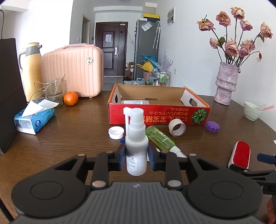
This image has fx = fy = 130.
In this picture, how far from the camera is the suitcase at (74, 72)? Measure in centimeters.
Approx. 49.3 centimeters.
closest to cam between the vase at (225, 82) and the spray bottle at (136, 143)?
The spray bottle.
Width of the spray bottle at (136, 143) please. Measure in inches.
Approx. 1.0 inches.
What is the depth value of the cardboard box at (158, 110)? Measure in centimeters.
Approx. 36.9 centimeters.
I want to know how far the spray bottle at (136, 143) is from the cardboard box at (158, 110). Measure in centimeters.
Approx. 25.2 centimeters.
